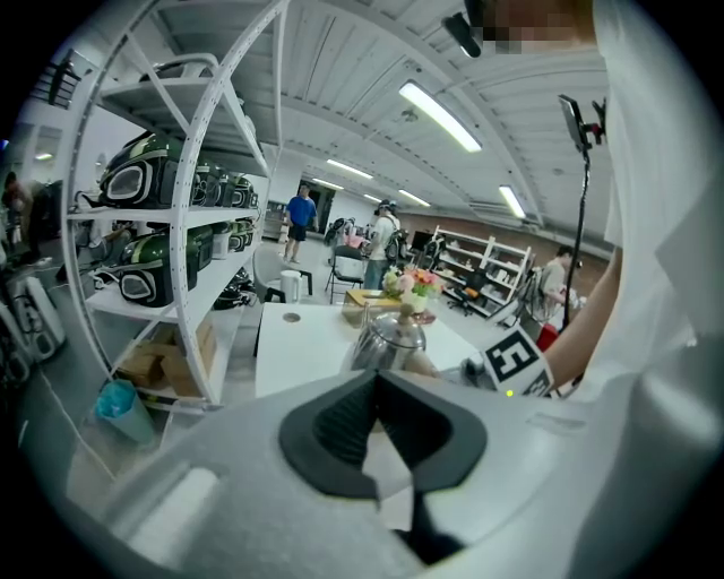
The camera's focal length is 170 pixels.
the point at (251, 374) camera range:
100.6 cm.
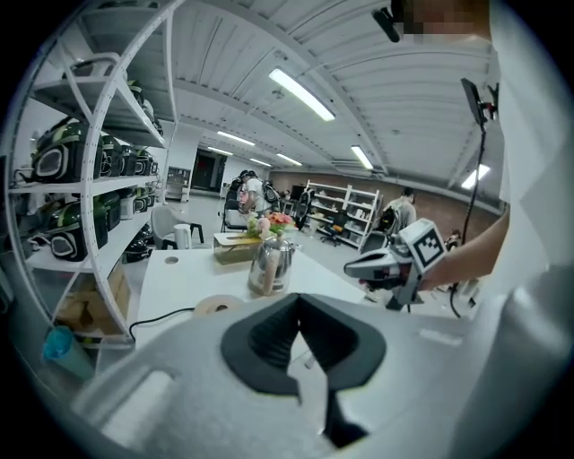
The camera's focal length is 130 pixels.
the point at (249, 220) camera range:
70.7 cm.
